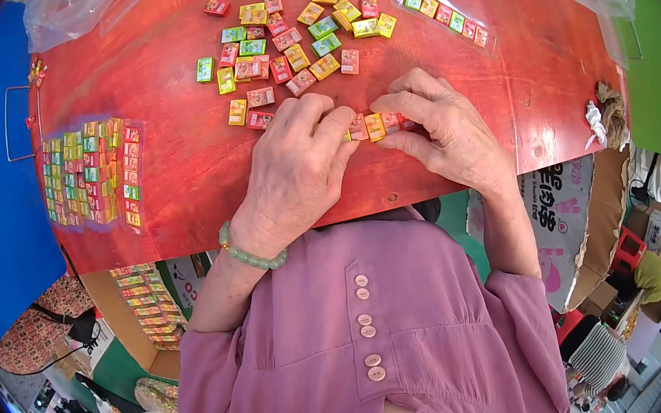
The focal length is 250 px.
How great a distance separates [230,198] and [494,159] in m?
0.258

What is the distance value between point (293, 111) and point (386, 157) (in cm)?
10.8

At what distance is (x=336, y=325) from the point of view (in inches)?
7.83

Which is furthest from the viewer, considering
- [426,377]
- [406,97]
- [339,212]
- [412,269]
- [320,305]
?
[339,212]

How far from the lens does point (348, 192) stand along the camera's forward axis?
25.8 cm

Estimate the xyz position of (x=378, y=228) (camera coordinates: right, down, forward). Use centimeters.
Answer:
(5.5, 2.5, 28.6)

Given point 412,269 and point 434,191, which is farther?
point 434,191

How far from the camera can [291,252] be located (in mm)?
260

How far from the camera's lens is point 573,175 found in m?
0.395

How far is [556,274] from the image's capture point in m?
0.503

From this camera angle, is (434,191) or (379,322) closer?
(379,322)

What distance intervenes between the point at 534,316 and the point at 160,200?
1.438ft

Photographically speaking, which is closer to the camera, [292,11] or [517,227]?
[292,11]

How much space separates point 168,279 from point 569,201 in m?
0.974

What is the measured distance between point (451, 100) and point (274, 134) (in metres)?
0.147

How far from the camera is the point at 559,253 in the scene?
48.7cm

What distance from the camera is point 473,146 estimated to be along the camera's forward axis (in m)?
0.178

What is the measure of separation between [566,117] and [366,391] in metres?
0.446

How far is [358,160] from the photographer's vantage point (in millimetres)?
248

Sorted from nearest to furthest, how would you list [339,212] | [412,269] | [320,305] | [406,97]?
[406,97], [320,305], [412,269], [339,212]

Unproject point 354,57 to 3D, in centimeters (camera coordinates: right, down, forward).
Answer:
(2.2, -14.0, 20.7)

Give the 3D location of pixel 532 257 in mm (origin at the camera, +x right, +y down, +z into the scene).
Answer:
(254, 66, 236)

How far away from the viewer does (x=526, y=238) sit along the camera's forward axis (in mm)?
229
